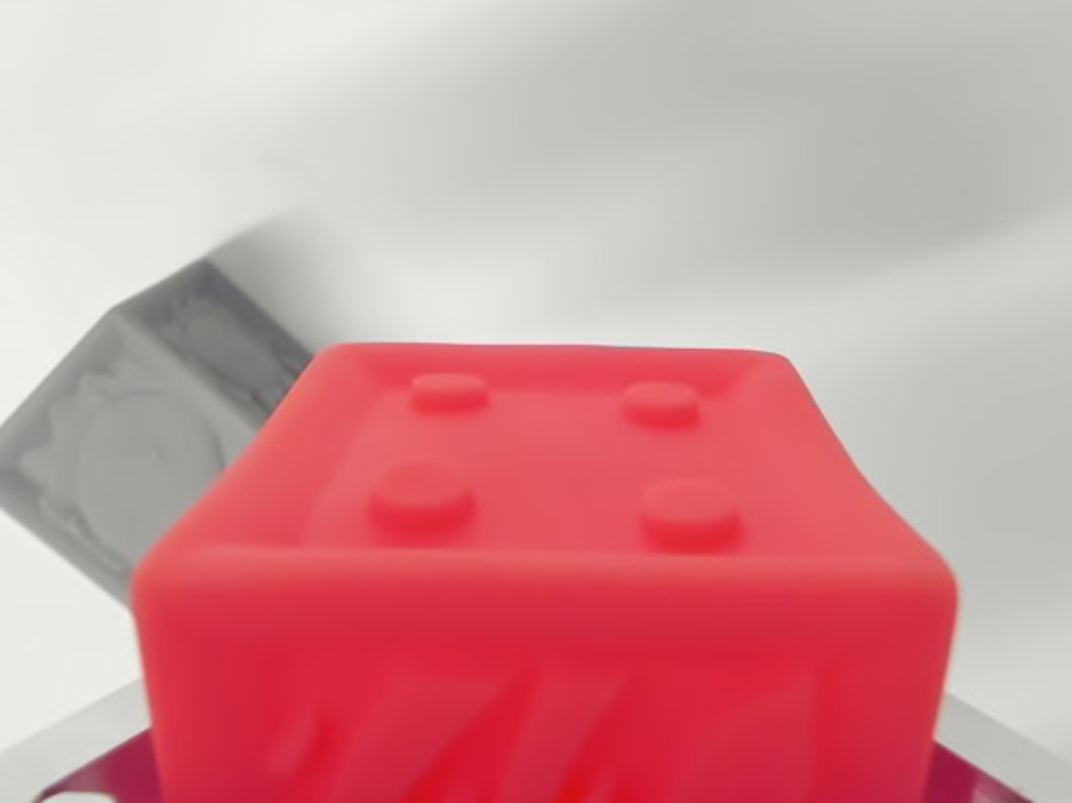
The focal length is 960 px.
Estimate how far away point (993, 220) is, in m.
0.248
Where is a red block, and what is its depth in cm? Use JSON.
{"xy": [489, 578], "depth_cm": 6.6}
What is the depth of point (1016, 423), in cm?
26.5
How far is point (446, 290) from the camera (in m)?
0.254
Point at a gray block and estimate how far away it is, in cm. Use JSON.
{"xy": [163, 392], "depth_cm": 20.9}
